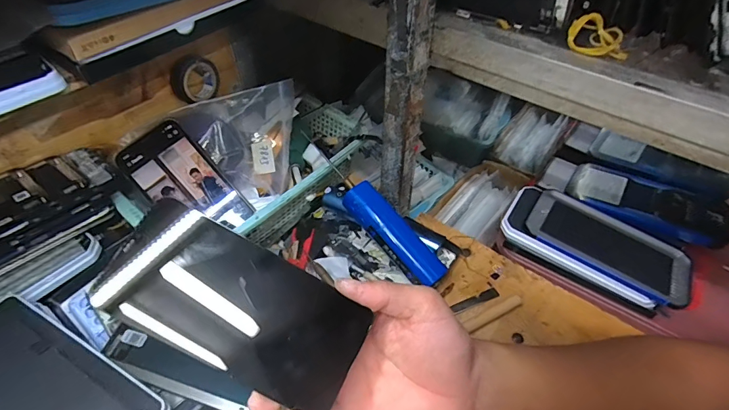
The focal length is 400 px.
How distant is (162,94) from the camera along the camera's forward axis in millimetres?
459

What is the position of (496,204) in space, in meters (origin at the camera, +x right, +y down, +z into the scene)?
(0.207, -0.002, 0.620)

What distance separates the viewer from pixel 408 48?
341 mm

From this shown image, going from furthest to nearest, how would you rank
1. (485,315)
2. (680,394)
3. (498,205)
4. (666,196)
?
(498,205) > (666,196) > (485,315) > (680,394)

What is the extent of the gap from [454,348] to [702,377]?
0.624ft

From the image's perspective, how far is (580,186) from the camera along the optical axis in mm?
541

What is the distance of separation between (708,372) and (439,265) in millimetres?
222

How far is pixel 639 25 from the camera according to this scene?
309 millimetres

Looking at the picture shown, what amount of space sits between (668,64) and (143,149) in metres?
0.473

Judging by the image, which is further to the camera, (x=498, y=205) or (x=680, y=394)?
(x=498, y=205)

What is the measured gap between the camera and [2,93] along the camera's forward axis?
29.0 cm

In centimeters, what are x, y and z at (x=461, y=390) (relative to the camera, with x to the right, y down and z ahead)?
(6.4, 12.3, 26.4)

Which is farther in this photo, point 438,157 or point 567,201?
point 438,157

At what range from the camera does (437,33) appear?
350mm

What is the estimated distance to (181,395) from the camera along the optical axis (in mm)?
308

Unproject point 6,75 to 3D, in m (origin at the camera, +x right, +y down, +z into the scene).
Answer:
(-0.259, -0.094, 0.288)

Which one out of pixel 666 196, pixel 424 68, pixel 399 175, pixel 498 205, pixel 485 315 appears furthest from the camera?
pixel 498 205

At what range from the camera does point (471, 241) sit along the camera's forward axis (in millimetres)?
473

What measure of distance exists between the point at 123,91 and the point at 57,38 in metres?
0.124

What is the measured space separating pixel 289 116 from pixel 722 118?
1.267ft

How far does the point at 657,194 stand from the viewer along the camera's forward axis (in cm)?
50.6

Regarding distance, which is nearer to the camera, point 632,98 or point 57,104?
point 632,98

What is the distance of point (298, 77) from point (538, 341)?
66.3 cm
